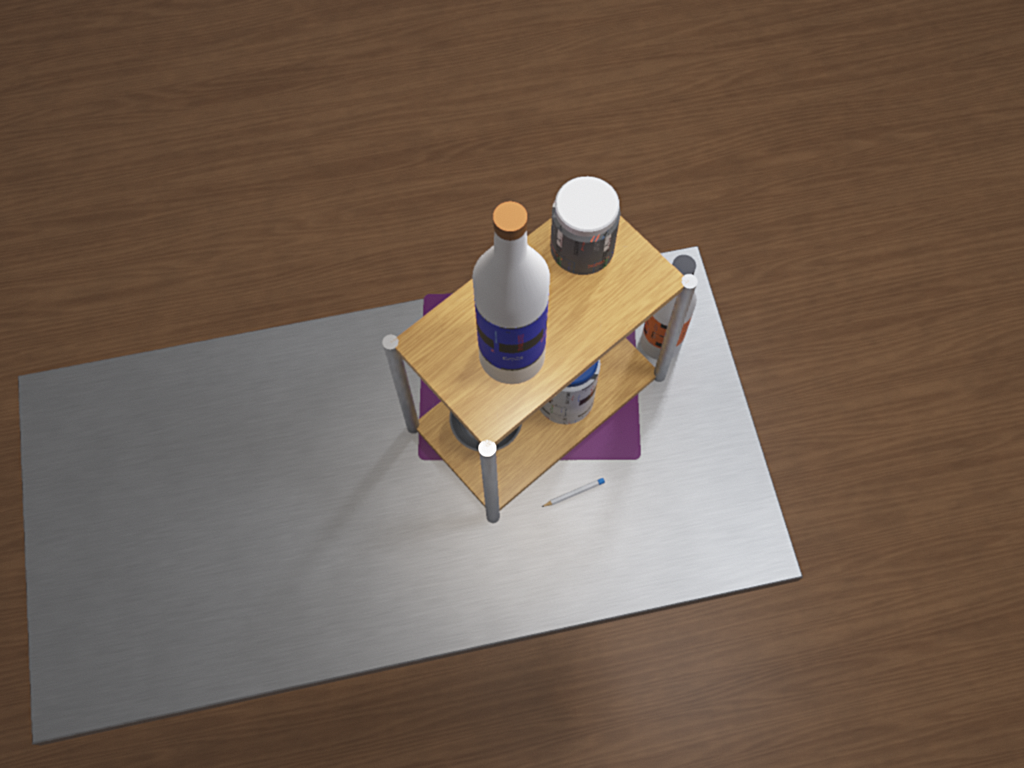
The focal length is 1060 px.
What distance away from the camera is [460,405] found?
1.190m

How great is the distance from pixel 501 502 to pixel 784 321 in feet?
4.319

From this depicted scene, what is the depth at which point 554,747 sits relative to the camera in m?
2.169

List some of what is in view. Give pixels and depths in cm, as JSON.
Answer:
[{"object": "pencil", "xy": [575, 492], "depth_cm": 144.5}]

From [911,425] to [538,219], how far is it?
100.9cm

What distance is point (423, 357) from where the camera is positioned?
1.213 meters

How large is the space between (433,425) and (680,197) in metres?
1.399

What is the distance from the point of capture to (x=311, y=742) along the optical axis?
2176 mm

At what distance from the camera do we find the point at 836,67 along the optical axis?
2807mm

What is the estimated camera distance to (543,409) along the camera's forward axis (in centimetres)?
145.7

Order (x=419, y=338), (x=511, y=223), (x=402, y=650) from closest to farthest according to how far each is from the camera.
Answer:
1. (x=511, y=223)
2. (x=419, y=338)
3. (x=402, y=650)

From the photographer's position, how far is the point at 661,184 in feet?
8.772

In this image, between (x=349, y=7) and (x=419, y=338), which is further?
(x=349, y=7)

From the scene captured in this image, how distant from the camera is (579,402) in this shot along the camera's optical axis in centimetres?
140.0

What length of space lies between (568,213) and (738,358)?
1415mm

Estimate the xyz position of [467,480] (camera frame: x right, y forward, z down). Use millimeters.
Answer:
(-61, 1447, 132)

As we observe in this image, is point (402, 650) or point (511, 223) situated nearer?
point (511, 223)

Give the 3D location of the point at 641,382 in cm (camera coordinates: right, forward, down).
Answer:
(18.3, 149.9, -0.2)
